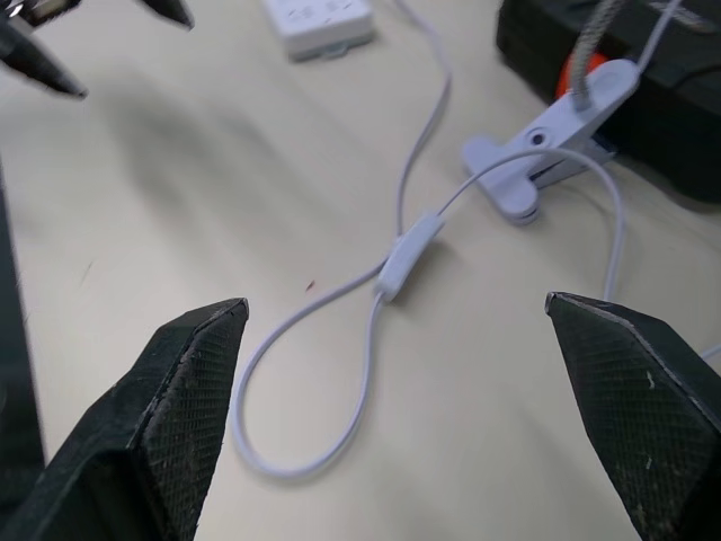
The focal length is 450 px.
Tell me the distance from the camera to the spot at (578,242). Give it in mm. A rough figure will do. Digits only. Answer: 286
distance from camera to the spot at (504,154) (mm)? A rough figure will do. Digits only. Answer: 305
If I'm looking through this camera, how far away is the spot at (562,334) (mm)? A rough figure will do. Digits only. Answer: 96
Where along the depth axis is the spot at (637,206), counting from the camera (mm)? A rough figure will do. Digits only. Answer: 299
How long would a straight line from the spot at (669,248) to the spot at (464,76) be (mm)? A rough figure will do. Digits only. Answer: 214
